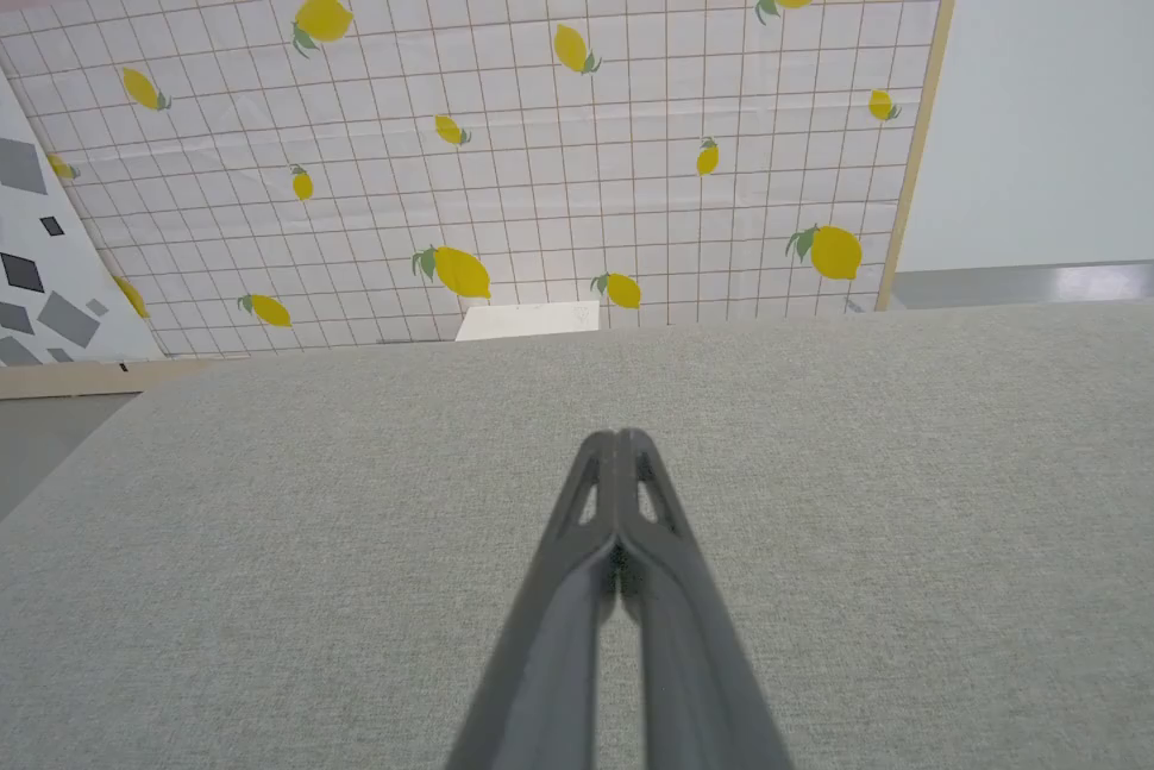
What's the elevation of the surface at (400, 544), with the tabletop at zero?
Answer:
0.000 m.
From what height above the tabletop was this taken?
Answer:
0.217 m.
